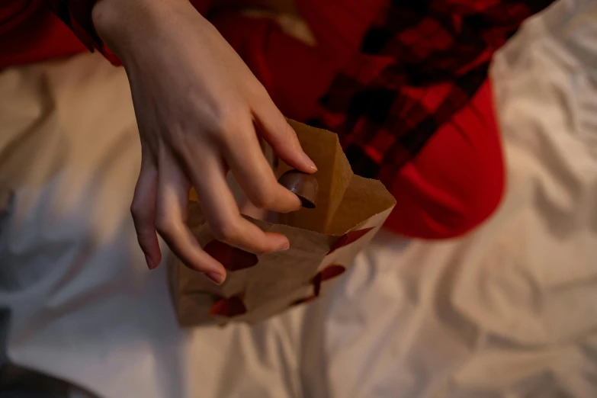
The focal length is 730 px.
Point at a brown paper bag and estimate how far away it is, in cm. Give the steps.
Position in the image: (306, 250)
Endpoints: (181, 325), (375, 180)
Size in the image = √((375 - 181)² + (325 - 180)²) = 242 px
True size ≈ 15.5 cm
Depth = focal length × true size / size in the image = 730 × 15.5 / 242 = 46.8 cm
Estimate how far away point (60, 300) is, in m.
0.51
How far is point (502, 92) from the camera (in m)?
0.67
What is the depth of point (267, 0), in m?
0.65
